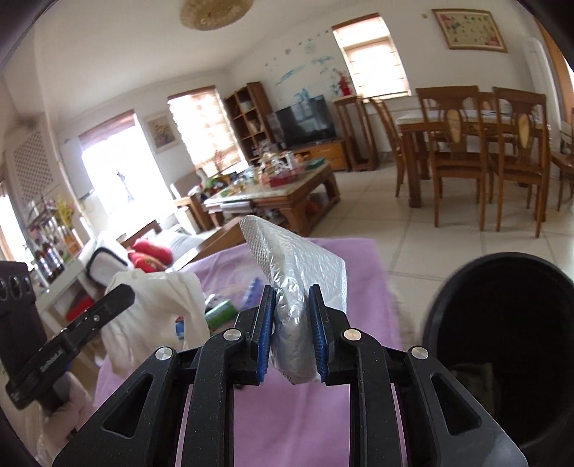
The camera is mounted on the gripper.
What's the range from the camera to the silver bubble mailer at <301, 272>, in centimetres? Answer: 11.4 cm
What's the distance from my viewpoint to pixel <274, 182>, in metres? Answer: 2.032 m
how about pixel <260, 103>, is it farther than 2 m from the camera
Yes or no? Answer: Yes
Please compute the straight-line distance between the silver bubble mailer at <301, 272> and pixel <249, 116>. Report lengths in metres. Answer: 4.555 m
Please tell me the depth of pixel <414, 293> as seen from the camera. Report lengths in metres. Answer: 1.080 m
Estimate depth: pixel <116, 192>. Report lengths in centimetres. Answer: 268.3 cm
